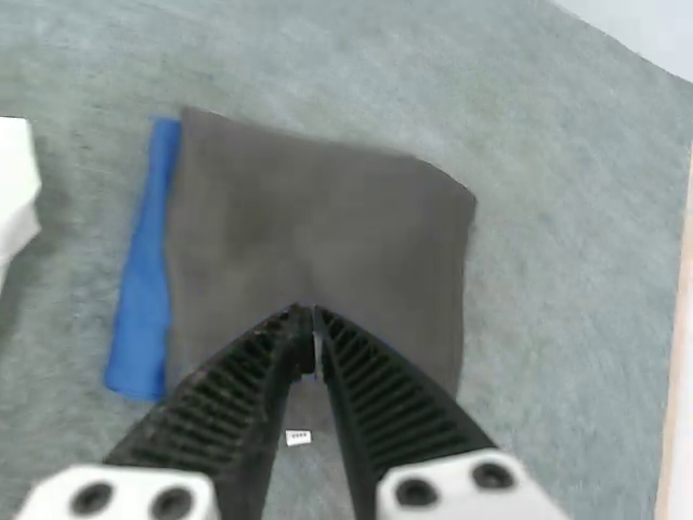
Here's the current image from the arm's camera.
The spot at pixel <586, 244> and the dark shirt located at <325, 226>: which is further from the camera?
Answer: The spot at pixel <586, 244>.
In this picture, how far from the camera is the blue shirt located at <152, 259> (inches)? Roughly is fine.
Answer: Around 9 inches.
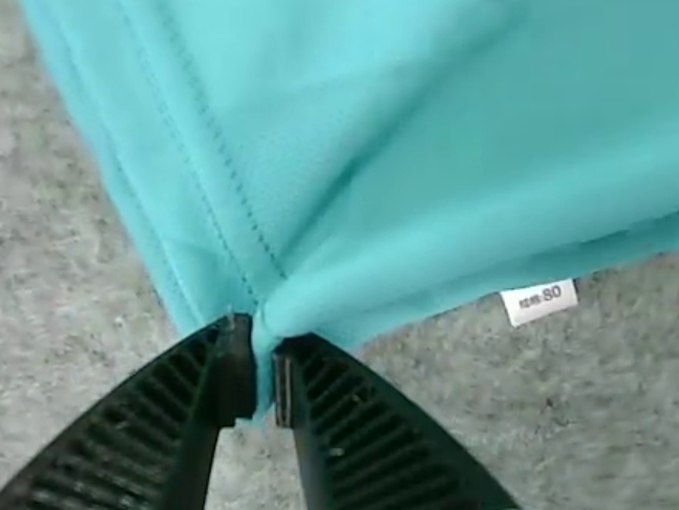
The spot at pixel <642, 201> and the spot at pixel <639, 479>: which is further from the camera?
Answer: The spot at pixel <639, 479>.
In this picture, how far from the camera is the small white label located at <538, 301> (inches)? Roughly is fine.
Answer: Around 6 inches.
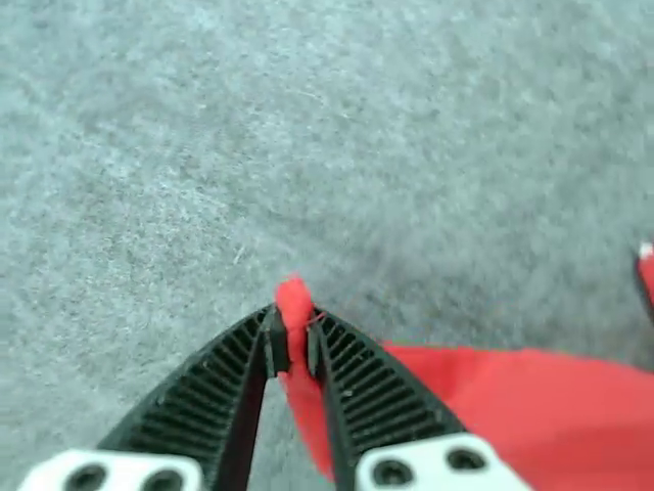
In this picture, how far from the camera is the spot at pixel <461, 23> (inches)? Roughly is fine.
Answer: Around 7 inches.
